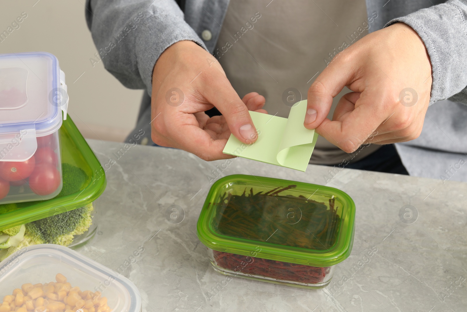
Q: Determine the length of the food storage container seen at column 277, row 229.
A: 142 mm
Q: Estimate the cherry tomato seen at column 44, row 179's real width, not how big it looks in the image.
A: 29 mm
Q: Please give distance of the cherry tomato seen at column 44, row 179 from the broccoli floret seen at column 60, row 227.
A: 56 mm
